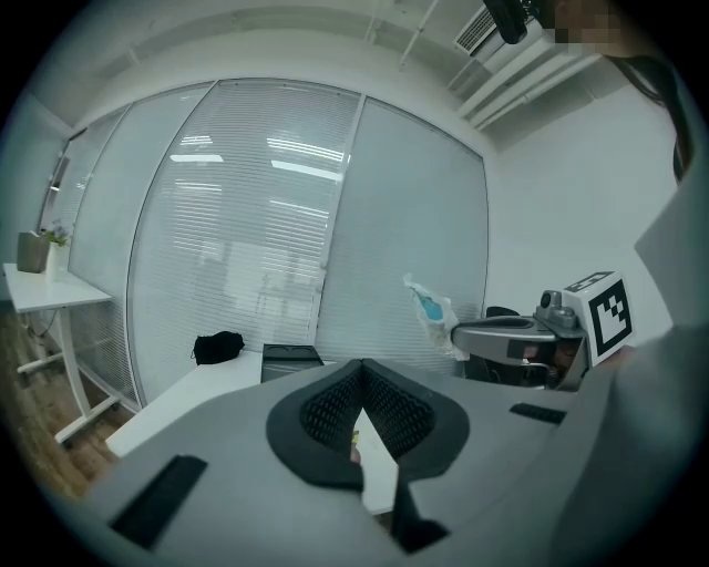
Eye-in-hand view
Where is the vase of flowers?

On the white table at the left

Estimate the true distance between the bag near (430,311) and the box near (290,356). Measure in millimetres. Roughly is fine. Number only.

534

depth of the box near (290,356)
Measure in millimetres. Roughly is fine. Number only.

536

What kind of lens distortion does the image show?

Strong fisheye distortion with dark corners

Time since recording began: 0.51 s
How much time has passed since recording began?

0.51 s

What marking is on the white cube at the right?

It has black-and-white square fiducial marker patterns on its faces.

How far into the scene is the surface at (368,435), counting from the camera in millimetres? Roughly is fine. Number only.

357

